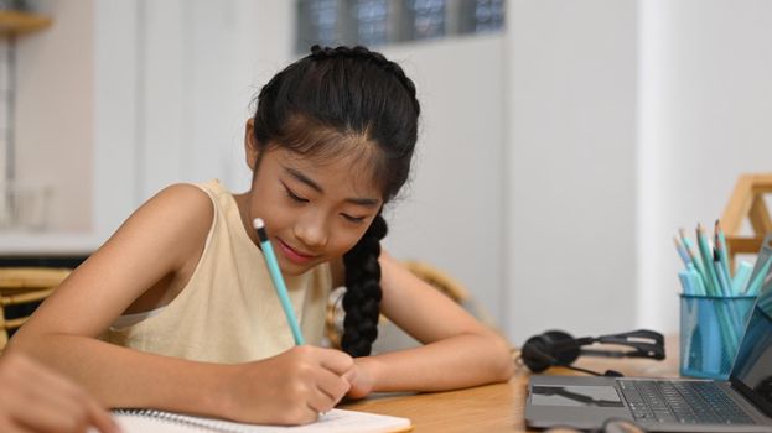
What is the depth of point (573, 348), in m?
1.268
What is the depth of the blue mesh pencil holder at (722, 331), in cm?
115.3
